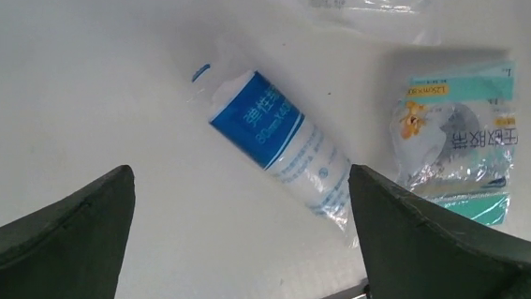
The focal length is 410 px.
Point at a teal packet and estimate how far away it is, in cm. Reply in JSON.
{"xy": [452, 124], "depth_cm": 20.3}
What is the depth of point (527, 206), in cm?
23.1
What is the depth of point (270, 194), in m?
0.225
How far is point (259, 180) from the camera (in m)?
0.223
